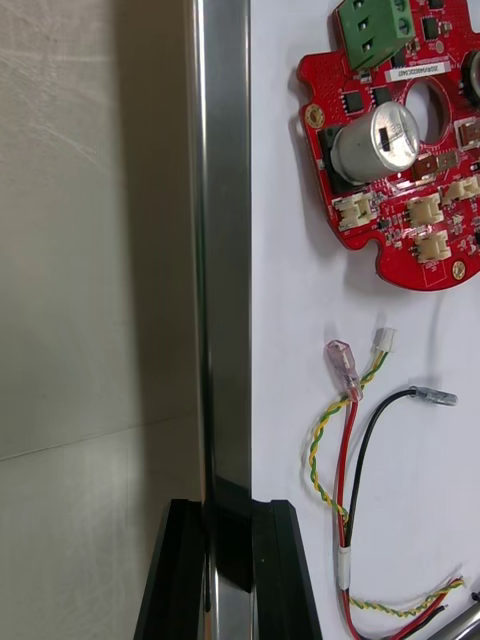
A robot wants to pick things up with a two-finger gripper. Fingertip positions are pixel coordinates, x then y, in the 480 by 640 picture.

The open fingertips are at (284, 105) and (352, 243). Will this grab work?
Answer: No

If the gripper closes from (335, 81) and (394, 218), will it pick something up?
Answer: Yes

